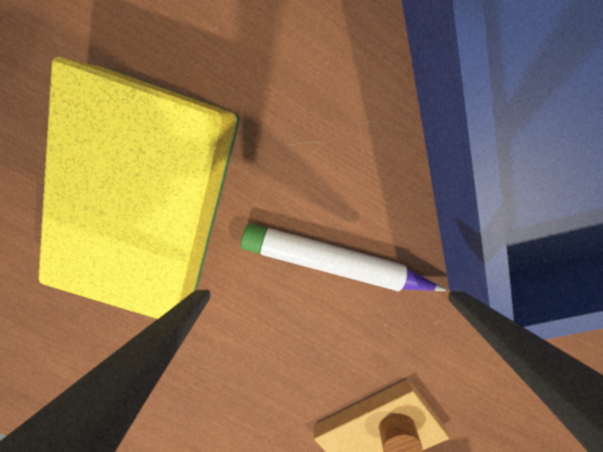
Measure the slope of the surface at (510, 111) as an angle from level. 0°
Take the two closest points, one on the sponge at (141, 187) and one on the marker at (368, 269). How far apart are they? 0.019 metres
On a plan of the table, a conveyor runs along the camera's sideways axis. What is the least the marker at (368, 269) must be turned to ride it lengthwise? 15°
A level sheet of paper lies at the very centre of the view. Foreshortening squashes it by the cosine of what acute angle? 19°
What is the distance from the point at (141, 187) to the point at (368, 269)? 0.119 metres
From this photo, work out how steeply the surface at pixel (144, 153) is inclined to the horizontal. 0°
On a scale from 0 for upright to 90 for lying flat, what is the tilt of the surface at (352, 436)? 90°
